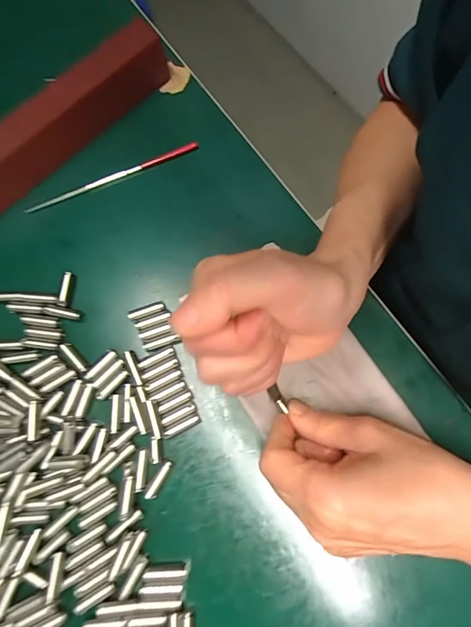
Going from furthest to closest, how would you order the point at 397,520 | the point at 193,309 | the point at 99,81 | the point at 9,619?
the point at 99,81 > the point at 9,619 > the point at 397,520 > the point at 193,309

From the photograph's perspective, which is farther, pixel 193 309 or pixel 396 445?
pixel 396 445

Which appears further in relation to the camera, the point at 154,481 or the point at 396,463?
the point at 154,481

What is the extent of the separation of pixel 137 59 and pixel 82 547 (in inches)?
12.98

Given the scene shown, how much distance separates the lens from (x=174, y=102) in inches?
12.16

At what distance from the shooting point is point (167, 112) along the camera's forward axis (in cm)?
30.9

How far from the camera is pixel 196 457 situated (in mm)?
243

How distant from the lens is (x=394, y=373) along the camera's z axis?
0.25 m

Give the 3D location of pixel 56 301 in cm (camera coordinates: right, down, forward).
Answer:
(-12.6, -0.8, 26.4)

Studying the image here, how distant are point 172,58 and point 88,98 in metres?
0.10

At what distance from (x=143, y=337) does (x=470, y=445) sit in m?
0.22

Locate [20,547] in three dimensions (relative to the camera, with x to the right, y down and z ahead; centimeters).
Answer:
(-13.2, 14.4, 23.1)

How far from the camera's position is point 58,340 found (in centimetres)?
25.9

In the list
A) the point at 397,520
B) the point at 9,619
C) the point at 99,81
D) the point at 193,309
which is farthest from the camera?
the point at 99,81

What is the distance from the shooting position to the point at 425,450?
183 mm

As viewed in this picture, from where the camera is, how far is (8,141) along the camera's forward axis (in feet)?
0.83

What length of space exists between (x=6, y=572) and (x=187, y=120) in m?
0.34

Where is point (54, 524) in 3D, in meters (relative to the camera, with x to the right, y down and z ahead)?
(-0.113, 0.131, 0.234)

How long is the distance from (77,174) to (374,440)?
0.900 ft

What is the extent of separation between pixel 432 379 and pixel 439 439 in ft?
0.12

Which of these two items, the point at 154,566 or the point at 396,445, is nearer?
the point at 396,445

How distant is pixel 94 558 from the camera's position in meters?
0.23

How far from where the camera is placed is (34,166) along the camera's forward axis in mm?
275
